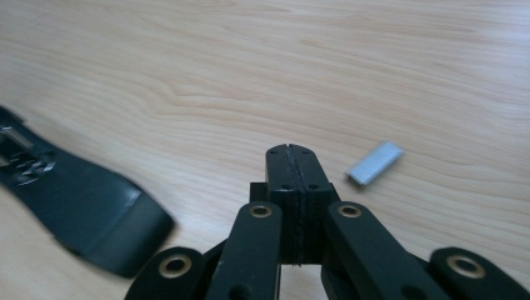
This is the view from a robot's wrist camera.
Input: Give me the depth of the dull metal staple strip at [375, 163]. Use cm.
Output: 16.1
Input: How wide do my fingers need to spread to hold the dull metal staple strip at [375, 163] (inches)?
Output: 0.5
